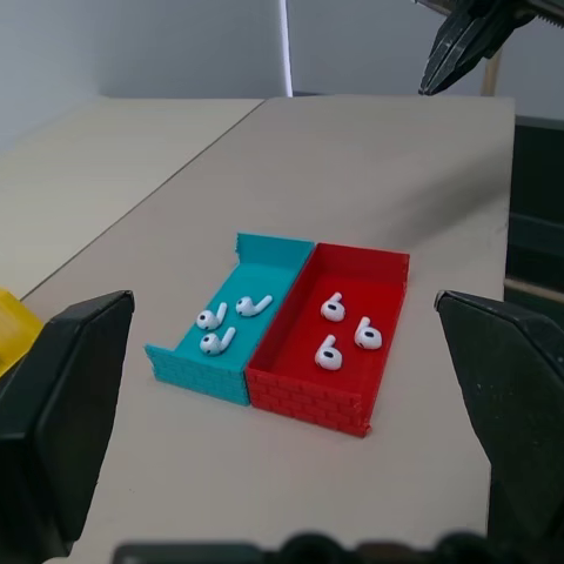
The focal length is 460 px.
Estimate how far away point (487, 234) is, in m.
0.41
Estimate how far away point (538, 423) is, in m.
0.07
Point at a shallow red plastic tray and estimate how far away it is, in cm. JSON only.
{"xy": [286, 384], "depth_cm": 26.3}
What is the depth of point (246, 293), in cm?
37.9
